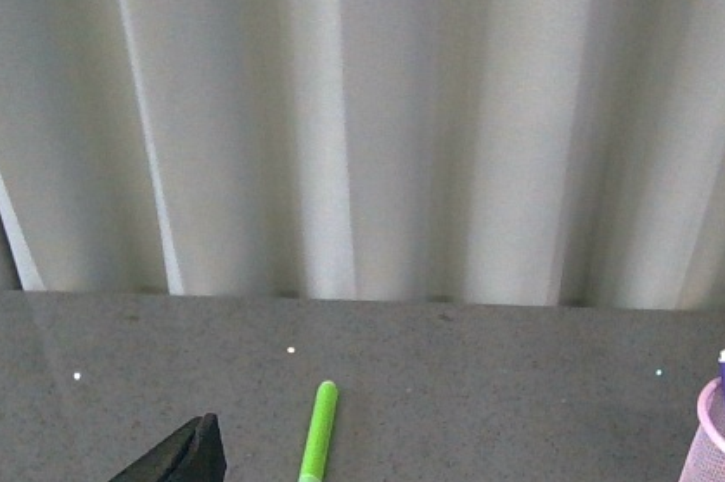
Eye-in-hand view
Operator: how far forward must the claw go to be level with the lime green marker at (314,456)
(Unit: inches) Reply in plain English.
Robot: Along where the gripper points, the separation between its tips and the lime green marker at (314,456) is 10.6 in.
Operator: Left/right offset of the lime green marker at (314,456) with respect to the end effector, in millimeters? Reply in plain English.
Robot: The lateral shift required before the jaws line up with the lime green marker at (314,456) is 87 mm left.
